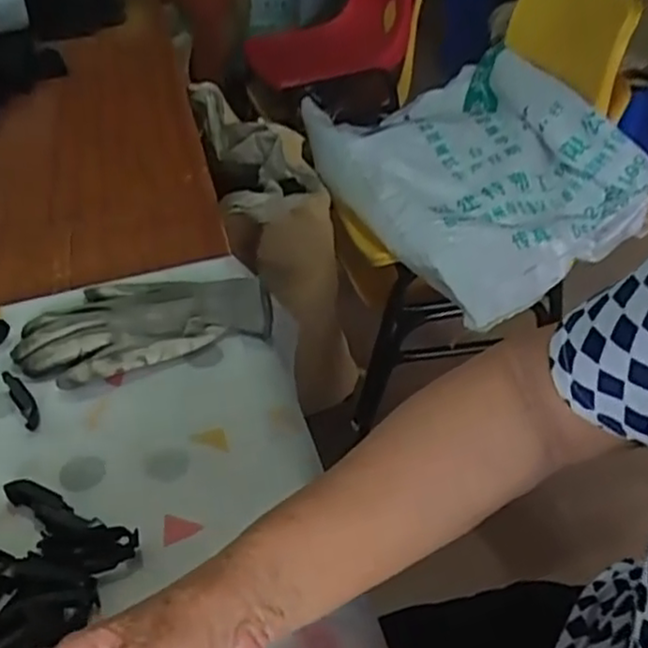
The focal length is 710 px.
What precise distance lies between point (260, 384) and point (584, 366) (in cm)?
28.0

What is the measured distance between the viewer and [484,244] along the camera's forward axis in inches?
36.03

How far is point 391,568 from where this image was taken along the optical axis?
0.373 m

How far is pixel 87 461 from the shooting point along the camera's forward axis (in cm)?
48.2

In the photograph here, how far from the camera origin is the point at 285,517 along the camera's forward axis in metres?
0.349

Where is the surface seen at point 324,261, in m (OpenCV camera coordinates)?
(0.000, -0.090, 1.033)

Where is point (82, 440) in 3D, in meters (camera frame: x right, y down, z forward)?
(-0.179, 0.086, 0.505)

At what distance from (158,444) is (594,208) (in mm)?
669

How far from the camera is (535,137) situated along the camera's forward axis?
1.009 meters

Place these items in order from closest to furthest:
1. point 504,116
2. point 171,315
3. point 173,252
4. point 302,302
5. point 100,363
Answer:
1. point 100,363
2. point 171,315
3. point 173,252
4. point 302,302
5. point 504,116

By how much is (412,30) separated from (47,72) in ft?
2.324

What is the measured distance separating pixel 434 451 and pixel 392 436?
2.5 cm

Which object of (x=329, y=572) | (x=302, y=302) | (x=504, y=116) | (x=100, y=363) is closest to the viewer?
(x=329, y=572)

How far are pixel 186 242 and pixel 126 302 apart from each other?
0.237 meters

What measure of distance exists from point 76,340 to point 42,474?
0.398 ft

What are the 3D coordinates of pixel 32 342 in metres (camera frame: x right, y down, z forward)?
(-0.234, 0.015, 0.545)

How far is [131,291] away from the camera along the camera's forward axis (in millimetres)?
612

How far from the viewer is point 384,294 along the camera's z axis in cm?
110.9

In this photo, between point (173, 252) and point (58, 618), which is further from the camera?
point (173, 252)

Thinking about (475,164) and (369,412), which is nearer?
(475,164)

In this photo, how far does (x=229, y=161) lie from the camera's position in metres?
1.055

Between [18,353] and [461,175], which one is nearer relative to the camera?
[18,353]

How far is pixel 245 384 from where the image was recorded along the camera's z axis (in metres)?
0.568
